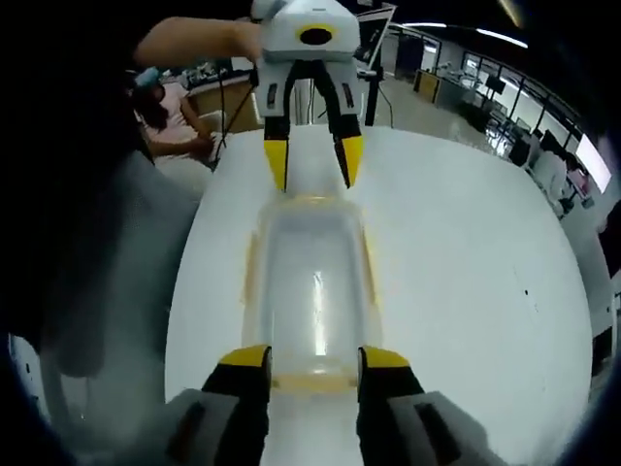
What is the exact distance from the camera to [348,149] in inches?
6.59

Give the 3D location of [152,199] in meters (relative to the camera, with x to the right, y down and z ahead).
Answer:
(-0.253, -0.080, 0.247)

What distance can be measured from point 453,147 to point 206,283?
2.355 feet

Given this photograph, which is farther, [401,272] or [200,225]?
[200,225]

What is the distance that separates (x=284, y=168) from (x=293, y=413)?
242 mm

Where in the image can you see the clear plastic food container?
[312, 291]

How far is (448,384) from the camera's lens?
0.538 feet

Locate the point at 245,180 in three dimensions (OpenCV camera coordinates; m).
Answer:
(-0.122, -0.129, 0.353)

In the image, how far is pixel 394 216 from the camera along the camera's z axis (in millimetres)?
298

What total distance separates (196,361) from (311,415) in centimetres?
14.6

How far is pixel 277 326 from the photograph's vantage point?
0.216 metres

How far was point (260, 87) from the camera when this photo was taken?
0.133 metres

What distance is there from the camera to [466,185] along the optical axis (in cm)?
35.5

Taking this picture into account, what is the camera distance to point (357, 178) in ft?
1.139

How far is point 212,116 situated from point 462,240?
1.233m

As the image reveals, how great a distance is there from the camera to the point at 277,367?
0.191 m

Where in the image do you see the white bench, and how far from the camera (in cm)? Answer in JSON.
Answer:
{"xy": [466, 291], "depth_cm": 22.8}

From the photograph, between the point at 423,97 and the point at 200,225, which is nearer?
the point at 200,225

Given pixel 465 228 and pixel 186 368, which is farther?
pixel 465 228
